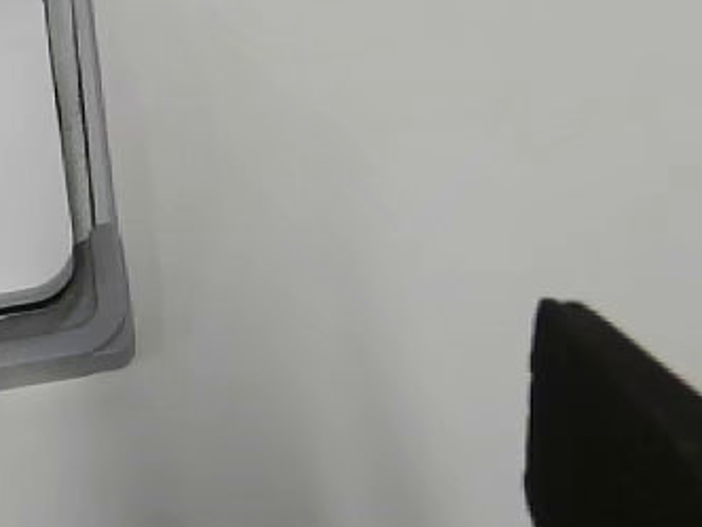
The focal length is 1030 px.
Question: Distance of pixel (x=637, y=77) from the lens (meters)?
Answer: 0.423 m

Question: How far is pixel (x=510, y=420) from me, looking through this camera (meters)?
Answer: 0.343 m

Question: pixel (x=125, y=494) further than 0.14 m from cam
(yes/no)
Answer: yes

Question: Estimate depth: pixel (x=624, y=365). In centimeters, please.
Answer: 10.7 cm

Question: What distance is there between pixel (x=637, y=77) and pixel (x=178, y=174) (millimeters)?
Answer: 189 mm

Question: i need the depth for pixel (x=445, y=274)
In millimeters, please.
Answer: 367 mm

